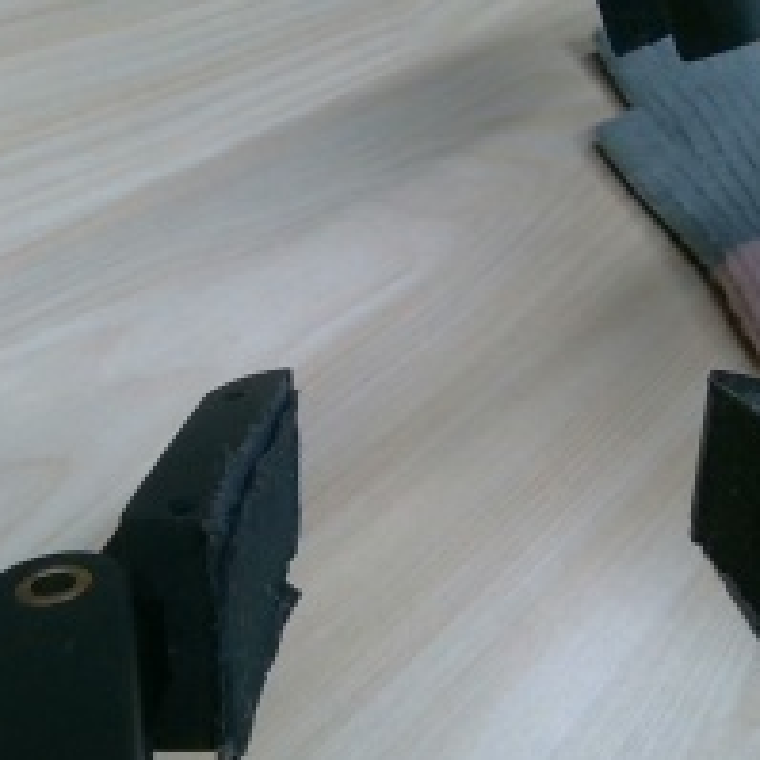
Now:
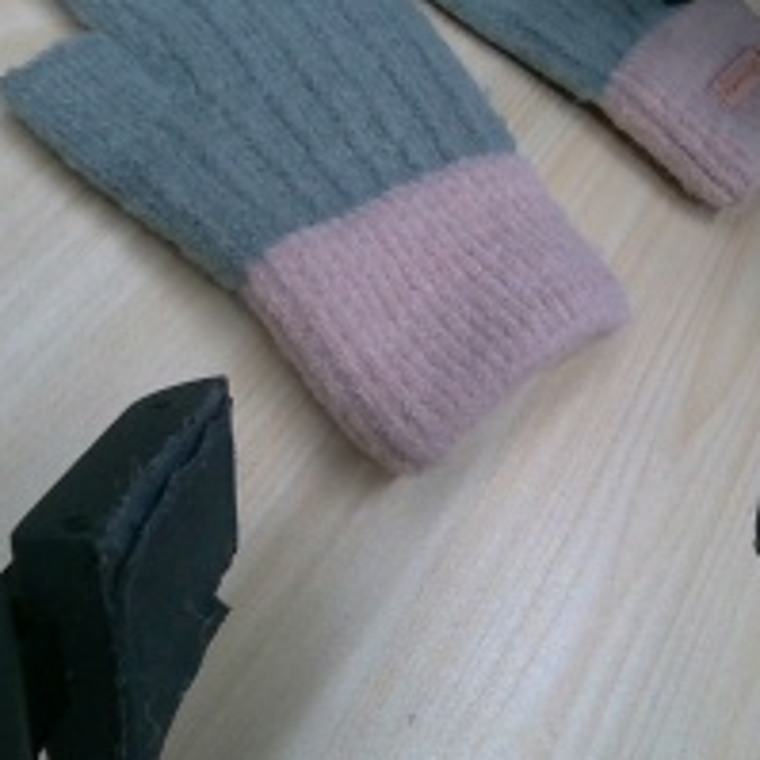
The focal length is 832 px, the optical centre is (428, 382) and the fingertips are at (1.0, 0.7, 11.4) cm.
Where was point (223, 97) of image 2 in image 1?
[706, 158]
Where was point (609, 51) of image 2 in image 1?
out of view
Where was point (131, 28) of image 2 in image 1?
[656, 109]
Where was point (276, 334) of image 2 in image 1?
[732, 294]
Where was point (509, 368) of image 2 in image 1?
out of view
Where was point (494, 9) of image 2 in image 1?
out of view
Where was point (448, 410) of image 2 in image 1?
out of view
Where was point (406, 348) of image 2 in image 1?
out of view
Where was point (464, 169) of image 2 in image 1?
out of view
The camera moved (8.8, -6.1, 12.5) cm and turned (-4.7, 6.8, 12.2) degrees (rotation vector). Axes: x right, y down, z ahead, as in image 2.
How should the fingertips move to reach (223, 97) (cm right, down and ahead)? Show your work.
Same point in image 1: (706, 158)
Lens distortion: small
With the camera's turn undone = (706, 158) rotated by (4.7, -6.8, -12.2) degrees = (547, 47)
Parallax in x = 547 - 223 = 324 px
Pixels from centre = 547 - 428 = 119 px
Depth = (focal length × move right - pixels from centre × move ahead) / parallax = (832 × 8.8 - 119 × 12.5) / 324 = (7321.6 - 1487.5) / 324 = 5834.1 / 324 = 18.0 cm
Right of the camera = (x - centre x) × depth / focal length = (223 - 428) × 18.0 / 832 = -4.4 cm
Down from the camera = (y - centre y) × depth / focal length = (97 - 382) × 18.0 / 832 = -6.2 cm
From the fingertips = (right, down, depth) - fingertips = (-4.4, -6.2, 18.0) - (1.0, 0.7, 11.4) = (-5.4, -6.9, 6.6) cm
Between the fingers? no
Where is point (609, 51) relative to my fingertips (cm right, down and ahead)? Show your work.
Same point in image 1: out of view, so can't triangulate
Depth by eye ≈ 23.3 cm
Right of the camera = (x - centre x) × depth / focal length = (609 - 428) × 23.3 / 832 = 5.1 cm
Down from the camera = (y - centre y) × depth / focal length = (51 - 382) × 23.3 / 832 = -9.3 cm
From the fingertips = (right, down, depth) - fingertips = (5.1, -9.3, 23.3) - (1.0, 0.7, 11.4) = (4.1, -10.0, 11.9) cm
Between the fingers? no
